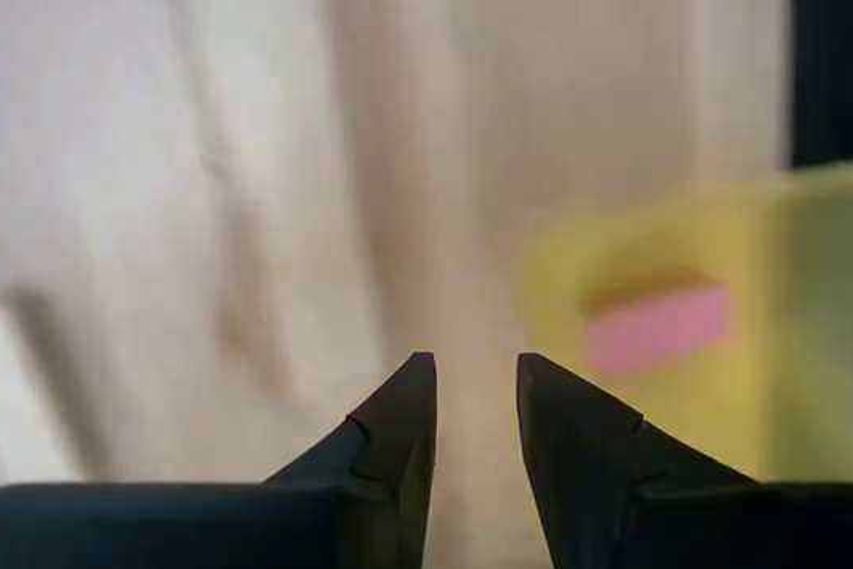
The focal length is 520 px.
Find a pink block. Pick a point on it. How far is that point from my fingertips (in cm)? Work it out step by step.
Where the fingertips would meet: at (473, 385), depth ≈ 11.0 cm
Pink block: at (672, 322), depth ≈ 21.6 cm
Forward = object depth - fingertip depth = 21.6 - 11.0 = 10.6 cm
Right of the fingertips ≈ 9.3 cm
Down from the fingertips ≈ -0.7 cm
Straight-line distance = sqrt(forward^2 + right^2 + down^2) = sqrt(10.6^2 + 9.3^2 + (-0.7)^2) = 14.1 cm
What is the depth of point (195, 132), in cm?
17.3
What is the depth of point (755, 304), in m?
0.23
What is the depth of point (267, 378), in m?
0.20
